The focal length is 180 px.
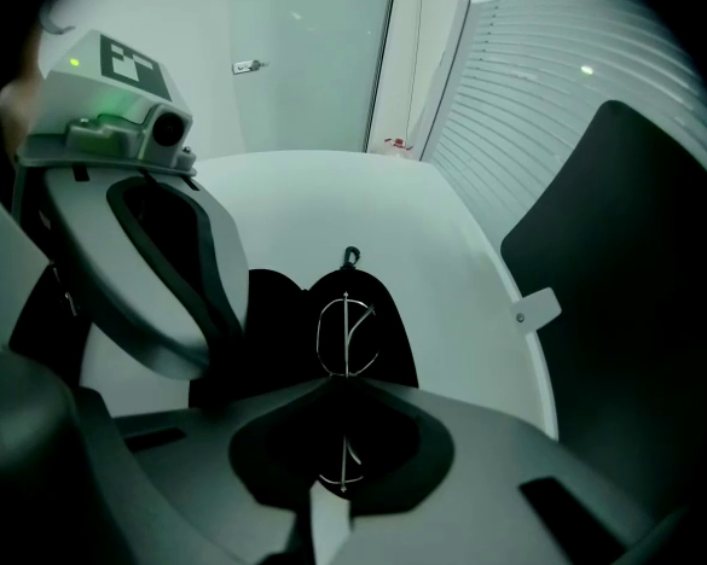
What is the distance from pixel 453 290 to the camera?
192 millimetres

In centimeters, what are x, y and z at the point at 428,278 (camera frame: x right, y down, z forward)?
(8.4, -0.5, 19.7)

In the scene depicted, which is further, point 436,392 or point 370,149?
point 370,149

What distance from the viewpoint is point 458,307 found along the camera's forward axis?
18.1 cm

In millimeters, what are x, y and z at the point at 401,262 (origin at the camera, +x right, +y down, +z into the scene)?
(55, -23, 205)

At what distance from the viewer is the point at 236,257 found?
75 millimetres

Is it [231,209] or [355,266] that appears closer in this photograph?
[355,266]

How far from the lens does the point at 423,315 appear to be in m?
0.173

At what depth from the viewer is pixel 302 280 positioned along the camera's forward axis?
0.182m

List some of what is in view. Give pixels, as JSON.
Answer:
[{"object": "case", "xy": [394, 338]}]

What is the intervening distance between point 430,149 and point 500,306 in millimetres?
404

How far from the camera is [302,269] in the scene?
18.9 centimetres

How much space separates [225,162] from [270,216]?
27.9cm

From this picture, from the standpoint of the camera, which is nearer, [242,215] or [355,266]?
[355,266]

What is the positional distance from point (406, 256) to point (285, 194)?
204 mm

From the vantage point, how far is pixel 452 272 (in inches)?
8.09

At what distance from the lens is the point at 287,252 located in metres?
0.200

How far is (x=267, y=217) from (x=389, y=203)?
0.585 feet
